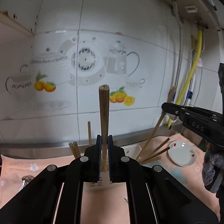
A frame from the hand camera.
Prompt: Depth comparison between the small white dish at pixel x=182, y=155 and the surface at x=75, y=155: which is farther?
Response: the small white dish at pixel x=182, y=155

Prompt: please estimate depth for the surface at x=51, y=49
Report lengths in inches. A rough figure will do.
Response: 8 inches

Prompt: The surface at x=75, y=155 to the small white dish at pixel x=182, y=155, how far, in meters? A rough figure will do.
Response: 0.55 meters

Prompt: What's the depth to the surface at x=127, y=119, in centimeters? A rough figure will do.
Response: 40 centimeters

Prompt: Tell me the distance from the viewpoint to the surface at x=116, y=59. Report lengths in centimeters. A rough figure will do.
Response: 29 centimeters

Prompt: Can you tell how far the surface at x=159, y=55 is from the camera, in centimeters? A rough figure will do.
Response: 33 centimeters

